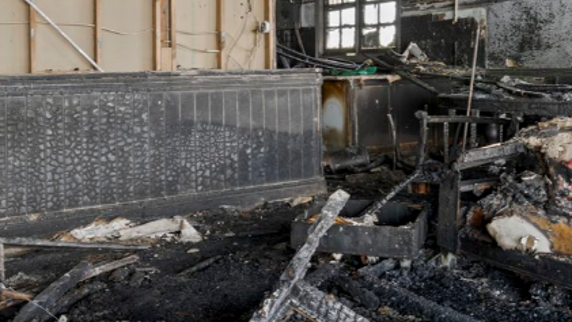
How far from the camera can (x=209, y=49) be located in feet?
21.6

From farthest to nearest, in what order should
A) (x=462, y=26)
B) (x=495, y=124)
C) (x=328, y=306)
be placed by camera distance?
(x=462, y=26)
(x=495, y=124)
(x=328, y=306)

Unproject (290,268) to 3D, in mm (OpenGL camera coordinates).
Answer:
(36, -569, -3432)

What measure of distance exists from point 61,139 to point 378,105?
5311 millimetres

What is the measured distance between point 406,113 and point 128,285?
6.41 metres

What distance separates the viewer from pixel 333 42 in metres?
12.9

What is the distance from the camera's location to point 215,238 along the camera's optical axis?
17.9 feet

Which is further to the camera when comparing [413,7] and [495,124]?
[413,7]

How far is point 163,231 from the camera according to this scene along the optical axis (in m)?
5.60

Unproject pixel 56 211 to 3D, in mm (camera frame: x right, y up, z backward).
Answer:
(-2017, -403, -5547)

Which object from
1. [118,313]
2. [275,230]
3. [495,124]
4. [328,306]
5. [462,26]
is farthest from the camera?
[462,26]

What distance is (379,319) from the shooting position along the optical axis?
11.8 ft

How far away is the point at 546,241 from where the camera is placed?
12.6 ft

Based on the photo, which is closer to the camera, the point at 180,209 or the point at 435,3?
the point at 180,209

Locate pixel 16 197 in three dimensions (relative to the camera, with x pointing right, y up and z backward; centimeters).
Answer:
(-230, -27, -538)

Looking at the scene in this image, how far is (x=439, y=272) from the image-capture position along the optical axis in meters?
4.26

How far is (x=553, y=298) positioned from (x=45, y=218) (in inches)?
163

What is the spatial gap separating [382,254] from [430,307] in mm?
547

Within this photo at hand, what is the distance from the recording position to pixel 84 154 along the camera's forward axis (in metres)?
5.61

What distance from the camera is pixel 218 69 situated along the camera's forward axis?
625 centimetres

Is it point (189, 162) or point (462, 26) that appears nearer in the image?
point (189, 162)

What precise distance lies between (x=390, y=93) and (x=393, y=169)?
5.25 ft

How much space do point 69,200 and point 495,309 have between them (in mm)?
3754
